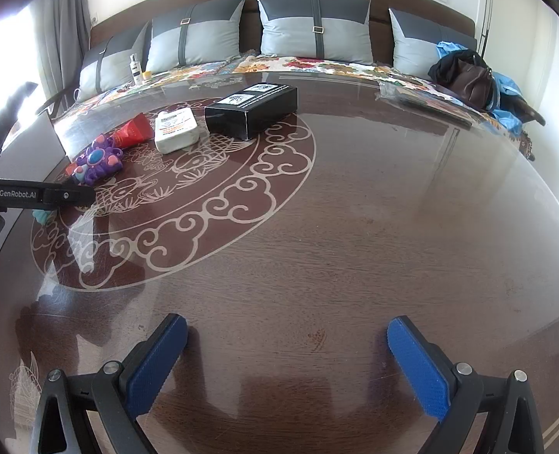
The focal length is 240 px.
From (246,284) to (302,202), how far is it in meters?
0.072

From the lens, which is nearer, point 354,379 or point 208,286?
point 354,379

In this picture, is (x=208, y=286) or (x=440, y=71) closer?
(x=208, y=286)

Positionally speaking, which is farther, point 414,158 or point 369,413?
point 414,158

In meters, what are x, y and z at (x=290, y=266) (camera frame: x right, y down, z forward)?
(0.006, 0.022, 0.133)

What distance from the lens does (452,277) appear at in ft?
0.405

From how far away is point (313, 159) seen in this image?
203mm

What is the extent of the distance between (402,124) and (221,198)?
25.8 cm

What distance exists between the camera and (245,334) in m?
0.108

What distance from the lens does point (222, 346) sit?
104 millimetres

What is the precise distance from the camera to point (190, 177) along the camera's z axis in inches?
7.56

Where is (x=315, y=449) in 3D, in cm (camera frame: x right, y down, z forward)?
(1.5, 9.7, 6.9)

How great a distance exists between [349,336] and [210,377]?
0.234ft

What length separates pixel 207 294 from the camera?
122mm

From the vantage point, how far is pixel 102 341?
0.327ft

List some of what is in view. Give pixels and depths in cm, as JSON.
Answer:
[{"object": "toy wand", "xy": [98, 160], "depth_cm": 19.1}]

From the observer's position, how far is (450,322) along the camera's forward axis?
0.343 ft

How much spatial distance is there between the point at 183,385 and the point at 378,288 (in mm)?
116
